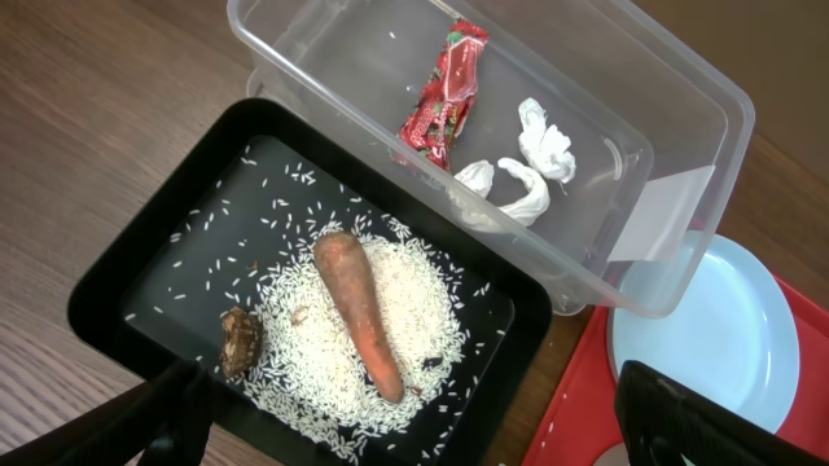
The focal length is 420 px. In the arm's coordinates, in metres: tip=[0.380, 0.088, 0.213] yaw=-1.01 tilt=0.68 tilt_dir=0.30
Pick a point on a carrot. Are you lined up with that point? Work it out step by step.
Carrot: pixel (356, 311)
Where the gripper would land, going straight down: (352, 339)
Offset right in the image ≈ 0.001 m
Offset up in the image ≈ 0.019 m
Image right, in the arm's axes = (cos(yaw), sin(yaw)) = (cos(-1.01), sin(-1.01)) = (0.532, -0.847)
Image up, in the arm's axes = (-sin(yaw), cos(yaw)) = (0.847, 0.532)
Move = offset right × image right + offset up × image up = 0.001 × (0.532, -0.847) + 0.019 × (0.847, 0.532) = (0.017, 0.009) m
Target = tip + move = (0.380, 0.088) + (0.017, 0.009) = (0.397, 0.097) m
Distance to move = √(0.017² + 0.009²) = 0.019 m
Lined up (within 0.02 m)? 0.019 < 0.02, so yes
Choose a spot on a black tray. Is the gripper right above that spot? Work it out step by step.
Black tray: pixel (130, 259)
Where the gripper would land, going straight down: (352, 339)
Offset right in the image ≈ -0.147 m
Offset up in the image ≈ 0.051 m
Image right, in the arm's axes = (cos(yaw), sin(yaw)) = (cos(-1.01), sin(-1.01)) = (0.532, -0.847)
Image up, in the arm's axes = (-sin(yaw), cos(yaw)) = (0.847, 0.532)
Move = offset right × image right + offset up × image up = -0.147 × (0.532, -0.847) + 0.051 × (0.847, 0.532) = (-0.035, 0.152) m
Target = tip + move = (0.380, 0.088) + (-0.035, 0.152) = (0.345, 0.240) m
Distance to move = √((-0.035)² + 0.152²) = 0.156 m
Lined up (within 0.02 m)? 0.156 ≥ 0.02, so no
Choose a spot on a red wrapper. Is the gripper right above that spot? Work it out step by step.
Red wrapper: pixel (444, 91)
Where the gripper would land, going straight down: (352, 339)
Offset right in the image ≈ 0.066 m
Offset up in the image ≈ 0.194 m
Image right, in the arm's axes = (cos(yaw), sin(yaw)) = (cos(-1.01), sin(-1.01)) = (0.532, -0.847)
Image up, in the arm's axes = (-sin(yaw), cos(yaw)) = (0.847, 0.532)
Move = offset right × image right + offset up × image up = 0.066 × (0.532, -0.847) + 0.194 × (0.847, 0.532) = (0.199, 0.047) m
Target = tip + move = (0.380, 0.088) + (0.199, 0.047) = (0.579, 0.135) m
Distance to move = √(0.199² + 0.047²) = 0.204 m
Lined up (within 0.02 m)? 0.204 ≥ 0.02, so no
